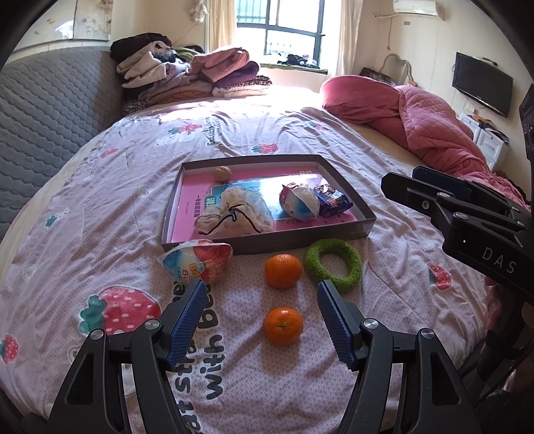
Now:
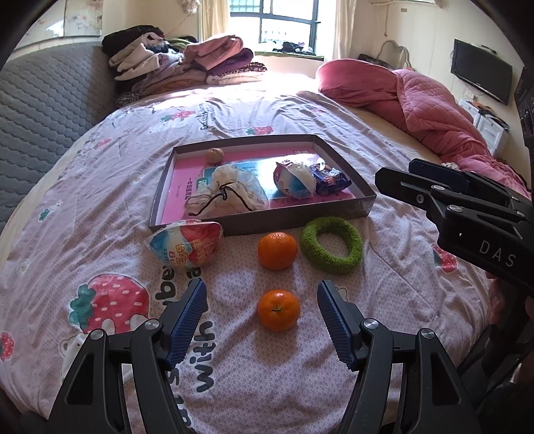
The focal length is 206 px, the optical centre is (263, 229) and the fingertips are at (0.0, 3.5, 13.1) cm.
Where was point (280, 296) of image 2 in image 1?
[285, 313]
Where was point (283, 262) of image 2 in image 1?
[288, 281]
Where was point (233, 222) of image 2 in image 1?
[241, 242]
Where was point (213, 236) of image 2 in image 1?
[224, 257]
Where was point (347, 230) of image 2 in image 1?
[348, 251]
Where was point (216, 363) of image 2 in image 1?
[225, 372]
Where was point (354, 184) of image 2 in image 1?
[355, 206]
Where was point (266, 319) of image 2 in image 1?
[272, 333]
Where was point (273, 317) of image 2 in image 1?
[278, 332]
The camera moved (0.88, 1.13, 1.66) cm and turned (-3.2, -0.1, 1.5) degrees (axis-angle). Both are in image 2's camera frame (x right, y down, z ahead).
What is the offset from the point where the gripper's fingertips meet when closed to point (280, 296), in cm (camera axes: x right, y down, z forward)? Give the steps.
Match in image 1: (285, 313)
Lens distortion: small
With the camera's turn undone = (285, 313) rotated by (3.2, 0.1, -1.5) degrees = (287, 299)
Parallax in x = 287 - 280 = 7 px, too small to triangulate
Depth by eye ≈ 17.5 cm
Right of the camera ≈ 1.4 cm
Down from the camera ≈ 6.0 cm
Offset = (right, down, depth) - fingertips = (1.4, 6.0, 17.5) - (0.0, 3.5, 13.1) = (1.4, 2.5, 4.4) cm
If I closed now, would that point be between the fingertips? no
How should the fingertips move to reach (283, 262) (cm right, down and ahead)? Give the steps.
Match in image 1: (288, 281)
Lens distortion: small
With the camera's turn undone = (288, 281) rotated by (3.2, 0.1, -1.5) degrees = (289, 268)
Parallax in x = 289 - 283 = 6 px, too small to triangulate
Depth by eye ≈ 20.3 cm
Right of the camera = (x - centre x) * depth / focal length = (283 - 263) * 20.3 / 206 = 2.0 cm
Down from the camera = (y - centre y) * depth / focal length = (262 - 229) * 20.3 / 206 = 3.3 cm
Offset = (right, down, depth) - fingertips = (2.0, 3.3, 20.3) - (0.0, 3.5, 13.1) = (2.0, -0.2, 7.2) cm
If I closed now, would that point be between the fingertips? no
